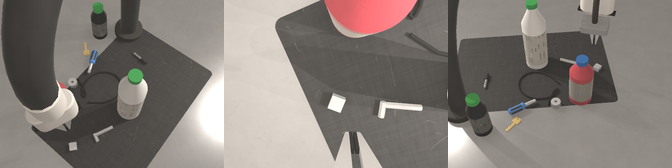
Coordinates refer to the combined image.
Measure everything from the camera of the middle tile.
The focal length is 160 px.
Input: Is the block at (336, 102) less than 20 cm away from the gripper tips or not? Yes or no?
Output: yes
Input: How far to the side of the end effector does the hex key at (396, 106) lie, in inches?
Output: From here, 3 in right.
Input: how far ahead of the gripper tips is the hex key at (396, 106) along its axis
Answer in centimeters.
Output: Looks like 10 cm.
